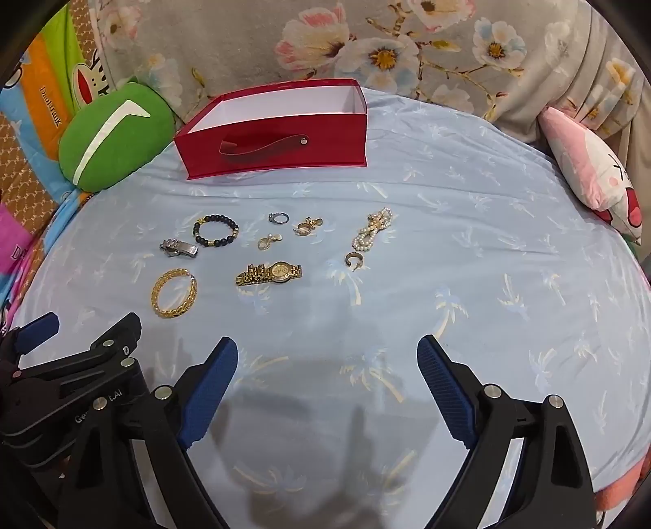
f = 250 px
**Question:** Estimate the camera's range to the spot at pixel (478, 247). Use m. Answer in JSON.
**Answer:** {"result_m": 0.262}

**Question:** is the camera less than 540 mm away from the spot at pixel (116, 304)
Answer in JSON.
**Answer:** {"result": true}

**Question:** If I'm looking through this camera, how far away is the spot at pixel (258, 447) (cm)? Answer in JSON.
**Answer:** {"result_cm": 14.6}

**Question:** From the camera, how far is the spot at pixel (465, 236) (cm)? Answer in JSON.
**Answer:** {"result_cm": 27.4}

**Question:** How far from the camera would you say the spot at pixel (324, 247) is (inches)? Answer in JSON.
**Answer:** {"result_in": 10.5}

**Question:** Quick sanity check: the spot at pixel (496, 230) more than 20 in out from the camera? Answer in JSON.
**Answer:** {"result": false}

